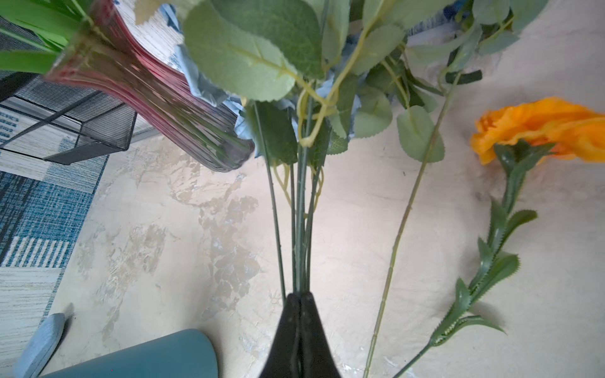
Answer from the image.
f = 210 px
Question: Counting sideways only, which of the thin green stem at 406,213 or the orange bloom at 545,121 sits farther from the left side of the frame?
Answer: the orange bloom

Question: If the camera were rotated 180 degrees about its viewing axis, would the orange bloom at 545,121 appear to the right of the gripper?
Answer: no

